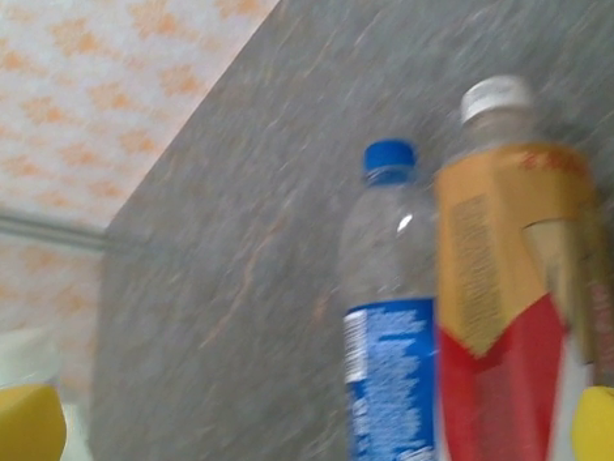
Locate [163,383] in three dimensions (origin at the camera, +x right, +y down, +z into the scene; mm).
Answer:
(-155, 166, 560)

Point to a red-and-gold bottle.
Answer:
(520, 340)

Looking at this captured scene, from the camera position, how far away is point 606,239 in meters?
0.217

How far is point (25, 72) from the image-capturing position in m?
0.599

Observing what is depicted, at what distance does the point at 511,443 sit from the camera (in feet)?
0.546

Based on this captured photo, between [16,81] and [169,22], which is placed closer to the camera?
[169,22]

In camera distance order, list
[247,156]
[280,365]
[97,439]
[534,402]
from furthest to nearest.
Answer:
[97,439] > [247,156] > [280,365] > [534,402]

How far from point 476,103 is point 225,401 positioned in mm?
334

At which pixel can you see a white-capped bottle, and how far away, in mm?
(0,363), 197 mm

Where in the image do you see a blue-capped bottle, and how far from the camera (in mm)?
(392, 367), 234 mm

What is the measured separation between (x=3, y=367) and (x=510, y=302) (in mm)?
190

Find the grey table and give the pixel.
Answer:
(234, 301)

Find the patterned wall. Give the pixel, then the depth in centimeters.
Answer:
[48,26], 54.6 centimeters

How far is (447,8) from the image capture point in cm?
32.4

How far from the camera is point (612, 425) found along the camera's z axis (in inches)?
3.26

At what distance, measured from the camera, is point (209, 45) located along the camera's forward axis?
58.4cm

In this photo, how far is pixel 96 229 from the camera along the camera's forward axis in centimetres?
93.2

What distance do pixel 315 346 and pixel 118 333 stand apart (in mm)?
454

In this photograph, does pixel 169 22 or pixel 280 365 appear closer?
pixel 280 365

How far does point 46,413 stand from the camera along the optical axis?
0.295 feet

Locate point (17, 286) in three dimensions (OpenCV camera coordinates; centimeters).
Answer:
(-47.2, 9.1, 83.8)

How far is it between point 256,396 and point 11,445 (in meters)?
0.344
